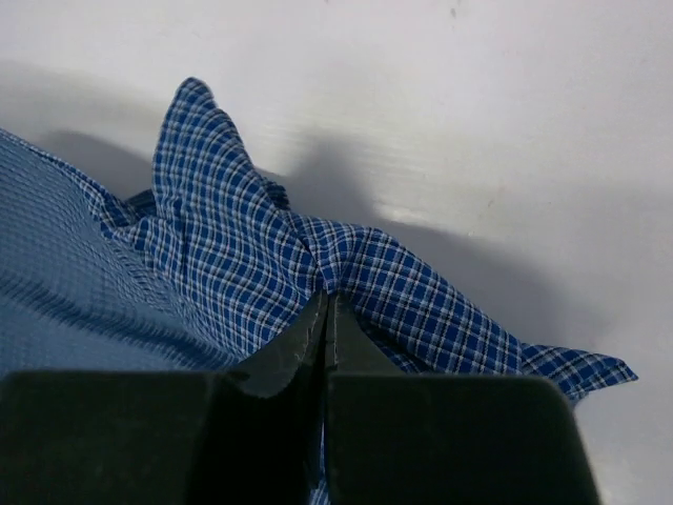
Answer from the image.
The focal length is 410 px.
Q: How far from the shirt @ 263,247 is the point at 223,88?
A. 0.097 meters B. 0.166 meters C. 0.056 meters
A: B.
Q: What's the camera depth reading for the shirt @ 263,247?
A. 0.175 meters B. 0.285 meters
A: A.
Q: Quick one: depth of the point at 223,88?
A. 0.461 meters B. 0.287 meters C. 1.191 meters D. 0.741 meters
A: B.
Q: How far does the camera sit from the point at 599,463?
A. 0.109 meters B. 0.231 meters
A: B.
